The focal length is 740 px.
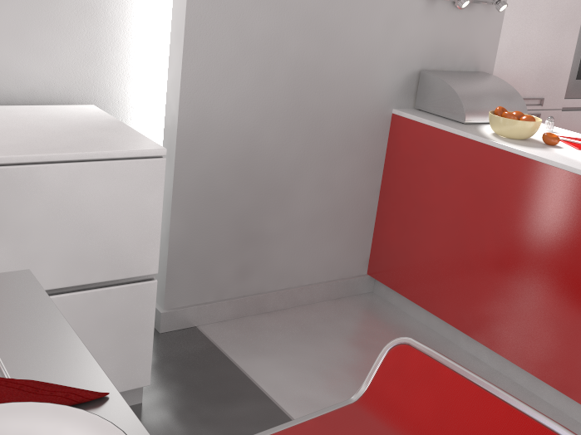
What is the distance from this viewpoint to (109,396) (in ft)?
2.40

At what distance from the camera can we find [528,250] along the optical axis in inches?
107

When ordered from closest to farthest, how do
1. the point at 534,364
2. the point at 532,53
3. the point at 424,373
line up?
the point at 424,373
the point at 534,364
the point at 532,53

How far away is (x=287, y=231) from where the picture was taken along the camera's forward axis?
123 inches

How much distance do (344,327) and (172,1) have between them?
150cm

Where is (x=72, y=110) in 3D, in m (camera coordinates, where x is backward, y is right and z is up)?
(-2.46, -0.73, 0.36)

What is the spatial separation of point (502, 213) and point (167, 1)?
4.87ft

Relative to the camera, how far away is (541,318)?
2.70 metres

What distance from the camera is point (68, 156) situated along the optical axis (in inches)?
77.5

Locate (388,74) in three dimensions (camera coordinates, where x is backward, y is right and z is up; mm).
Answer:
(-3143, 421, 615)

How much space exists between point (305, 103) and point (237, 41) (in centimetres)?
42

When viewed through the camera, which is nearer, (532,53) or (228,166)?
(228,166)

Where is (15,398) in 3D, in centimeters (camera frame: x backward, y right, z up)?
(-70, -26, -17)

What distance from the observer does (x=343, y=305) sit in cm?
334

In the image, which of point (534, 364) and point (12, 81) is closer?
point (12, 81)

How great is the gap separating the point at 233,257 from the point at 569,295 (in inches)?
50.2

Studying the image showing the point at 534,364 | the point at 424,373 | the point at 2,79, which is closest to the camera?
the point at 424,373

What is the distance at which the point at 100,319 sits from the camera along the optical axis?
7.20 feet

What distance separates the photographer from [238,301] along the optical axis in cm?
307

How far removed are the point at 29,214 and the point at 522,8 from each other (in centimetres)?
255

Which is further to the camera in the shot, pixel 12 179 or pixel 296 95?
pixel 296 95

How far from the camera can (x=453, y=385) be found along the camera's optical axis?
117 centimetres

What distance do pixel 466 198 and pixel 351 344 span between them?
2.44 ft
